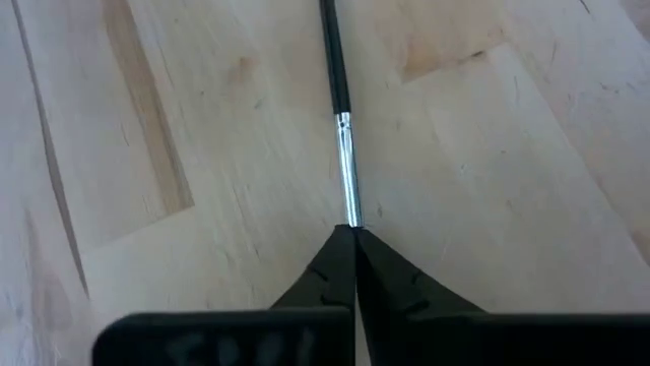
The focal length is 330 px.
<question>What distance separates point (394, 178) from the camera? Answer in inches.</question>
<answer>Approximately 3.7 inches.</answer>
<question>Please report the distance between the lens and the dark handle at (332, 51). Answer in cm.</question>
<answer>Maybe 10.0 centimetres.</answer>
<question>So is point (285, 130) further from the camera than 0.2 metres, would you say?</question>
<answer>nope</answer>
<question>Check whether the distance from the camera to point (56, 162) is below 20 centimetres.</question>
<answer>yep</answer>
